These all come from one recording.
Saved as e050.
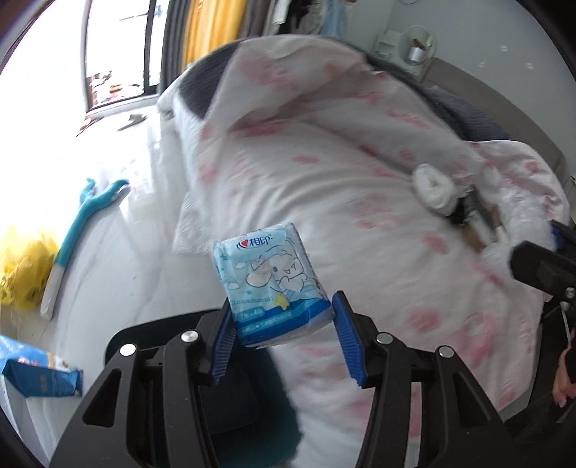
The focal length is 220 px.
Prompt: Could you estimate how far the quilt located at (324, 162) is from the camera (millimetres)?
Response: 236 millimetres

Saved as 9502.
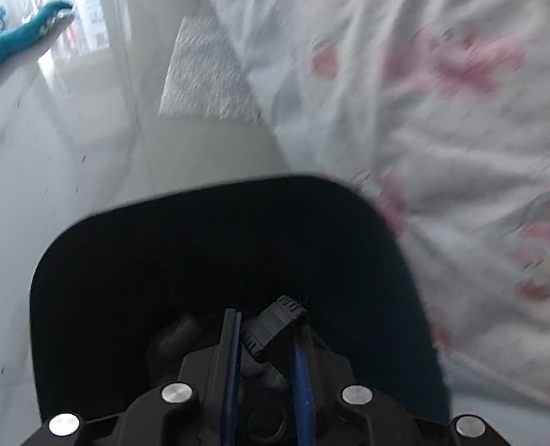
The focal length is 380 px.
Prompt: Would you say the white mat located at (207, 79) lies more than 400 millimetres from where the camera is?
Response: Yes

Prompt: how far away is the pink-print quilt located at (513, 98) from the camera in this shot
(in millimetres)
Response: 134 millimetres

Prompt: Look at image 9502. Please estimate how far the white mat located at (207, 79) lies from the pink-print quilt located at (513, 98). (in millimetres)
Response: 581 millimetres

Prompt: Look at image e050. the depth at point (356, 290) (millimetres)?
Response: 147 millimetres

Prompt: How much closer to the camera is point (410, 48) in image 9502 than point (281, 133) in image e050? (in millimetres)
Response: 103 millimetres

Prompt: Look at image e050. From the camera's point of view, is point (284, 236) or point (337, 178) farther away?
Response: Point (337, 178)

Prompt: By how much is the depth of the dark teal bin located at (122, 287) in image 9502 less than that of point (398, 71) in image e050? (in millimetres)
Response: 50 millimetres

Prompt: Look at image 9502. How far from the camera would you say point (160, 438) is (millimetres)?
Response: 62 millimetres

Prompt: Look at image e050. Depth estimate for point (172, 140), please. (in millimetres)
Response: 1032 millimetres

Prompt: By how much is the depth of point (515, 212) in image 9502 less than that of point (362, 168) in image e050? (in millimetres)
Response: 105 millimetres

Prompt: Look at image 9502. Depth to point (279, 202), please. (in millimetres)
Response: 242 millimetres

